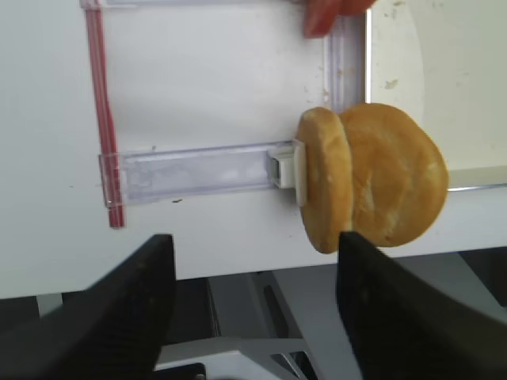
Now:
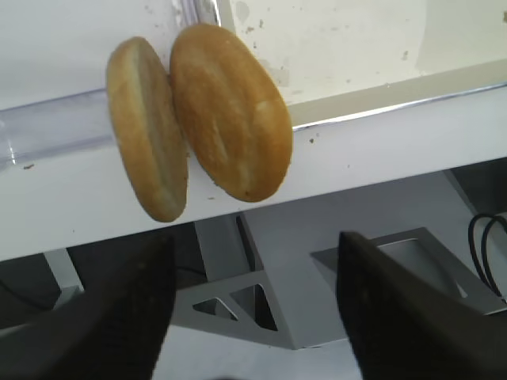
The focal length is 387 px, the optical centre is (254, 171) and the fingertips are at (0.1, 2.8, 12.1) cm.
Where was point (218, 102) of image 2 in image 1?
[383, 161]
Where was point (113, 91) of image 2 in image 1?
[328, 141]
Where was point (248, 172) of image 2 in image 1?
[397, 219]
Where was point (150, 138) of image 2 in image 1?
[352, 180]
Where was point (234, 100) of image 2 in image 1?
[403, 160]
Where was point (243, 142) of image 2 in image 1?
[401, 194]
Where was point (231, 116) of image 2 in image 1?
[395, 172]
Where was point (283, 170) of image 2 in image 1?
[432, 220]
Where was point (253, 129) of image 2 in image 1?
[419, 183]
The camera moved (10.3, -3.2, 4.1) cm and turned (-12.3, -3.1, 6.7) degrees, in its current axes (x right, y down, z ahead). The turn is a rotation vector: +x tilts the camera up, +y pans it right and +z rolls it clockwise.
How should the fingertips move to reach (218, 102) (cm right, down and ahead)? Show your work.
Same point in image 1: (383, 161)
Lens distortion: small
Corrected for the turn = (383, 161) rotated by (12.3, 3.1, -6.7) degrees = (404, 58)
Parallax in x = 404 - 218 = 186 px
Pixels from centre = 404 - 254 = 150 px
Depth = (focal length · move right - pixels from centre · move ahead) / parallax = (387 · 10.3 - 150 · 4.1) / 186 = (3986.1 - 615) / 186 = 3371.1 / 186 = 18.1 cm
Right of the camera = (x - centre x) · depth / focal length = (218 - 254) · 18.1 / 387 = -1.7 cm
Down from the camera = (y - centre y) · depth / focal length = (102 - 171) · 18.1 / 387 = -3.2 cm
From the fingertips = (right, down, depth) - fingertips = (-1.7, -3.2, 18.1) - (0.1, 2.8, 12.1) = (-1.8, -6.0, 6.0) cm
Would the fingertips close on that exact spot? no
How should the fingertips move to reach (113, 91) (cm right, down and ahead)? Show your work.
Same point in image 1: (328, 141)
Lens distortion: small
Corrected for the turn = (328, 141) rotated by (12.3, 3.1, -6.7) degrees = (344, 44)
Parallax in x = 344 - 113 = 231 px
Pixels from centre = 344 - 254 = 90 px
Depth = (focal length · move right - pixels from centre · move ahead) / parallax = (387 · 10.3 - 90 · 4.1) / 231 = (3986.1 - 369) / 231 = 3617.1 / 231 = 15.7 cm
Right of the camera = (x - centre x) · depth / focal length = (113 - 254) · 15.7 / 387 = -5.7 cm
Down from the camera = (y - centre y) · depth / focal length = (91 - 171) · 15.7 / 387 = -3.2 cm
From the fingertips = (right, down, depth) - fingertips = (-5.7, -3.2, 15.7) - (0.1, 2.8, 12.1) = (-5.8, -6.0, 3.6) cm
Would the fingertips close on that exact spot? no
